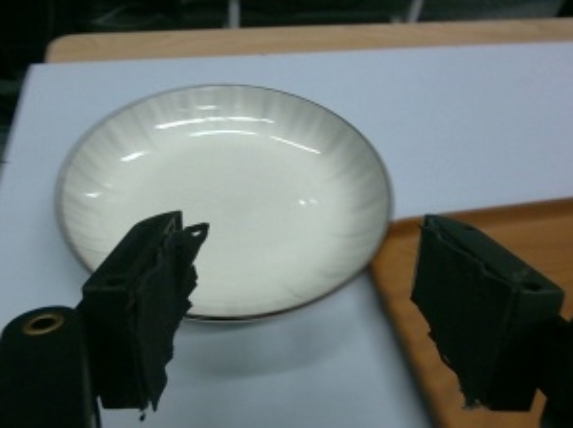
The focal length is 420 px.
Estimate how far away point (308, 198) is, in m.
0.26
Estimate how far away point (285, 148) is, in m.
0.28
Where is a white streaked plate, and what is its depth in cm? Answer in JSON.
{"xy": [239, 156], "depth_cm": 27.7}
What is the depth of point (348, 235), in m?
0.23
